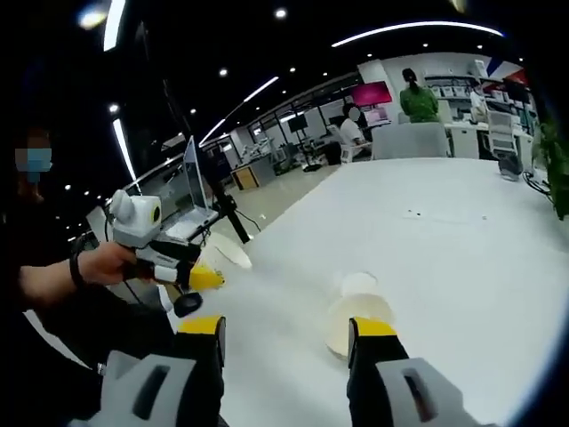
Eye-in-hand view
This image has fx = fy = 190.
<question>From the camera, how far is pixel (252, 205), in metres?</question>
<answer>~3.527 metres</answer>
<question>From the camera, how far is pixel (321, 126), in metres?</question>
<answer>~4.506 metres</answer>
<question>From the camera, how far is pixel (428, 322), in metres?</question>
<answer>~0.191 metres</answer>
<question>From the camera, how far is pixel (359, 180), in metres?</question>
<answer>~0.781 metres</answer>
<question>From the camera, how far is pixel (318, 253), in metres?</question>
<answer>~0.456 metres</answer>
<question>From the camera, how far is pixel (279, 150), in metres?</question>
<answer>~5.016 metres</answer>
